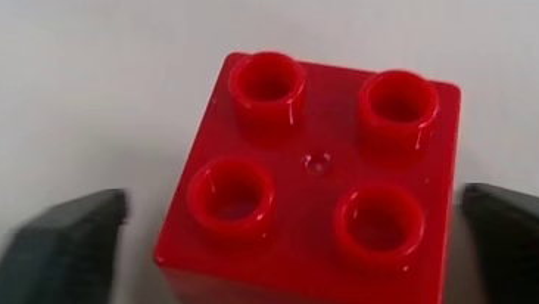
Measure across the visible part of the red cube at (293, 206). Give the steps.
Real size ≈ 3.6 cm
Edges: (180, 178), (446, 244)
Size in pixels = sqrt((446 - 180)^2 + (244 - 178)^2) = 274 px
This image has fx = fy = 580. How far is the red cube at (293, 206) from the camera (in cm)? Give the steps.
Distance = focal length * real size / size in pixels = 580 * 3.6 / 274 = 7.6 cm
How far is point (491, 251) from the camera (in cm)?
9.1
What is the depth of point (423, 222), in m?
0.069
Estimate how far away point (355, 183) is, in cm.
7.7
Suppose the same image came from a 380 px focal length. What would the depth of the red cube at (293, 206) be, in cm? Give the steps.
Distance = focal length * real size / size in pixels = 380 * 3.6 / 274 = 5.0 cm
